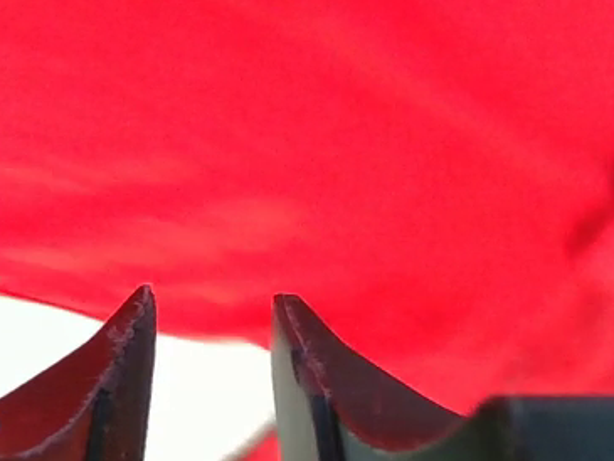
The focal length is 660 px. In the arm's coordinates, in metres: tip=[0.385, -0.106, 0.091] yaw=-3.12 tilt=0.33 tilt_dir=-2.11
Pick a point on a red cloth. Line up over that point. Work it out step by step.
Red cloth: at (423, 78)
Spot straight below the gripper: (178, 154)
Error right in the image: about 0.078 m
Error up in the image: about 0.021 m
Image right, in the arm's axes = (cos(yaw), sin(yaw)) = (cos(-3.12), sin(-3.12)) = (-1.000, -0.022)
Image up, in the arm's axes = (-sin(yaw), cos(yaw)) = (0.022, -1.000)
Move = error right * image right + error up * image up = 0.078 * (-1.000, -0.022) + 0.021 * (0.022, -1.000) = (-0.078, -0.023) m
New position = tip + move = (0.385, -0.106) + (-0.078, -0.023) = (0.307, -0.129) m
Length of the move = sqrt((-0.078)^2 + (-0.023)^2) = 0.081 m
Already lined up (within 0.02 m)? 0.081 >= 0.02, so no
